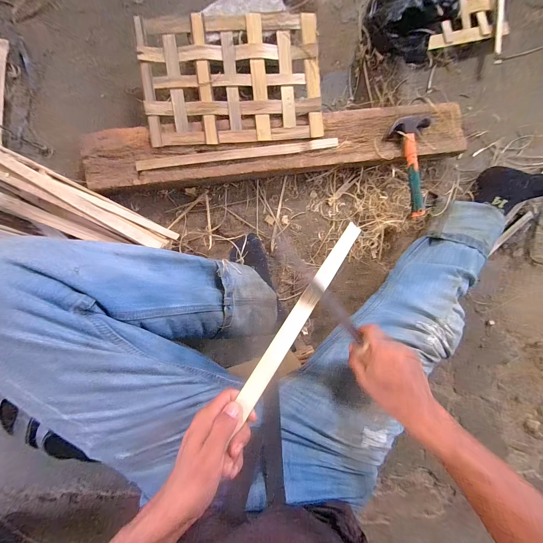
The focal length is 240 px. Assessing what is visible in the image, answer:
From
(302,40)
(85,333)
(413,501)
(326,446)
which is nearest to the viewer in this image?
(85,333)

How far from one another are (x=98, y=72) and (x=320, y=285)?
0.640 meters

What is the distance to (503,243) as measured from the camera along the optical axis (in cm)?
64.8

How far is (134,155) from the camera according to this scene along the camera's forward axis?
0.477 meters

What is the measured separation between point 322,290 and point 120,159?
47.2 cm

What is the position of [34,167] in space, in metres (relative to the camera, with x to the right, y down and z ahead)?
(-0.435, -0.191, 0.441)

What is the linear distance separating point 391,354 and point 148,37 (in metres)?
0.675

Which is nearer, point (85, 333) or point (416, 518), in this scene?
point (85, 333)

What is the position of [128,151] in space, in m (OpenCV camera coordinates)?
(-0.282, -0.236, 0.473)

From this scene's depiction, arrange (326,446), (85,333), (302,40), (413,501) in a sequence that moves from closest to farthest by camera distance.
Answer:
(85,333)
(326,446)
(302,40)
(413,501)

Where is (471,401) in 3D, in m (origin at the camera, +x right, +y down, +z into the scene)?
(0.566, 0.370, 0.682)

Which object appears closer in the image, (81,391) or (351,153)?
(81,391)

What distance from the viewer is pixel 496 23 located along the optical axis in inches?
22.21

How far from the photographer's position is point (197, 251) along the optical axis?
0.552m

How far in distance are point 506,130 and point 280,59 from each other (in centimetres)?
59.8

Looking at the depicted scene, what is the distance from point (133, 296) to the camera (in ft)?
1.010

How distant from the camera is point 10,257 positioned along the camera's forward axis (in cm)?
23.1

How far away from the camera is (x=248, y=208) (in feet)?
1.826

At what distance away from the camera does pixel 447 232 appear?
540 millimetres

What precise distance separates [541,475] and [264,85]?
1.283 m

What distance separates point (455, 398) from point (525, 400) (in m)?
0.231

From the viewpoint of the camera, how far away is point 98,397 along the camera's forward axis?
265mm
